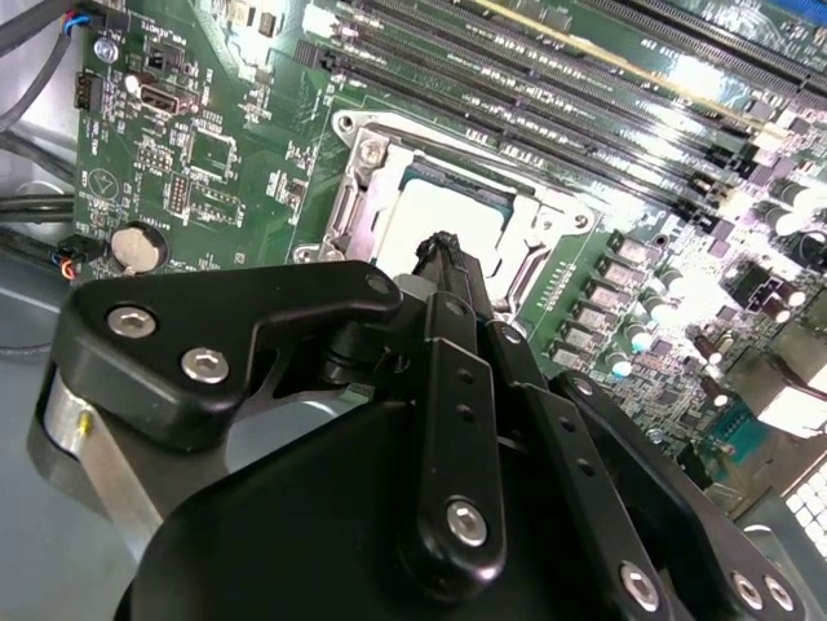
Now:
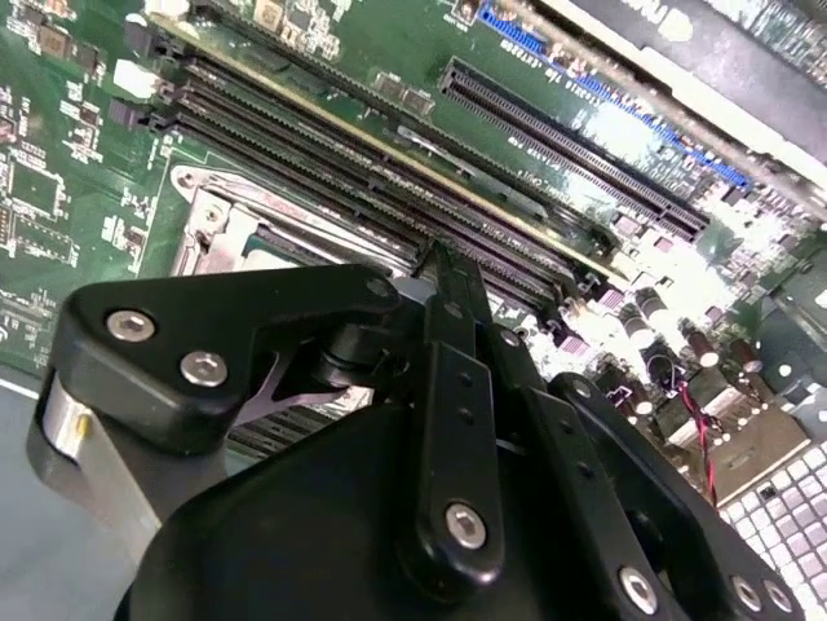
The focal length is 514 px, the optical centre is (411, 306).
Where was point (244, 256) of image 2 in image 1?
[400, 190]
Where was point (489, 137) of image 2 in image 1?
[625, 40]
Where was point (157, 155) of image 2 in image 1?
[319, 105]
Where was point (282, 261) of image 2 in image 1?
[438, 188]
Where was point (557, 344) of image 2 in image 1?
[708, 232]
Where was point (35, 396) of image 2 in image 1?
hidden
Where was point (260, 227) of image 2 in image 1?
[415, 158]
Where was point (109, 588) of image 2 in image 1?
hidden
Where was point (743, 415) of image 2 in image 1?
out of view
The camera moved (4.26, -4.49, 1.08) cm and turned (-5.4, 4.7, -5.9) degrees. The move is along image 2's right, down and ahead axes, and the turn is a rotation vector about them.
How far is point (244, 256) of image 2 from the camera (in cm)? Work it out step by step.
In image 1: (400, 190)
Lens distortion: small
Corrected for the turn = (400, 190) rotated by (5.4, -4.7, 5.9) degrees = (372, 135)
Shift in x = 372 - 244 = 128 px
Pixels from centre = 372 - 411 = -39 px
Depth = (focal length · move right - pixels from centre · move ahead) / shift = (514 · 4.26 - (-39) · 1.08) / 128 = (2189.64 - (-42.12)) / 128 = 2231.76 / 128 = 17.4 cm
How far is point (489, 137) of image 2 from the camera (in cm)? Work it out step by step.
In image 1: (625, 40)
Lens distortion: small
Corrected for the turn = (625, 40) rotated by (5.4, -4.7, 5.9) degrees = (616, 8)
Shift in y = 8 - 137 = -129 px
Pixels from centre = 8 - 306 = -298 px
Depth = (focal length · move down - pixels from centre · move ahead) / shift = (514 · (-4.49) - (-298) · 1.08) / (-129) = (-2307.86 - (-321.84)) / (-129) = -1986.02 / (-129) = 15.4 cm
